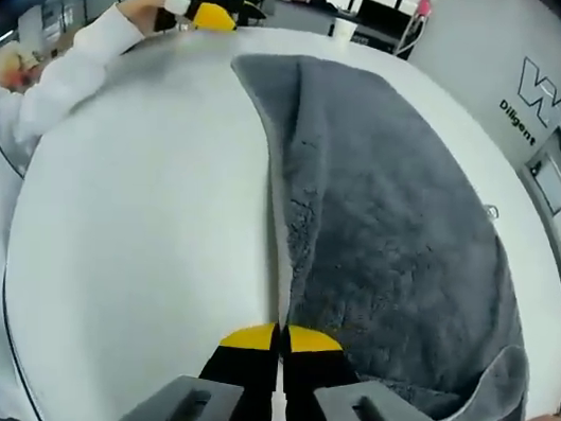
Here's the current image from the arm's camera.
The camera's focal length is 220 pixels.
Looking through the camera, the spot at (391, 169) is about 0.21 m away.
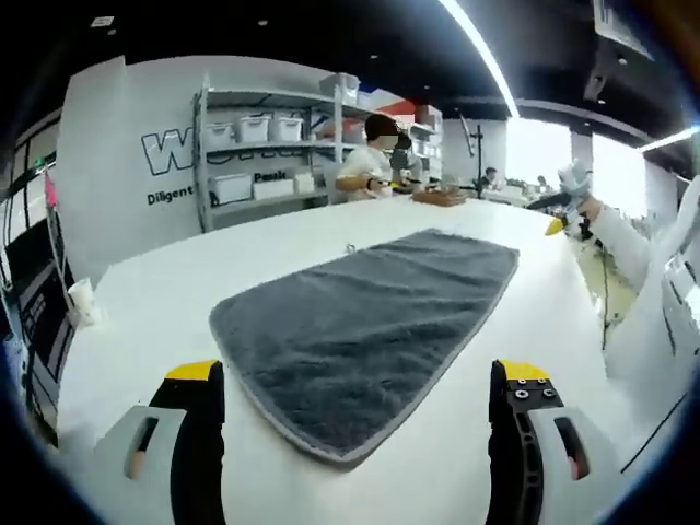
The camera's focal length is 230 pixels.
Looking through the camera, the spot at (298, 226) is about 0.81 m away.
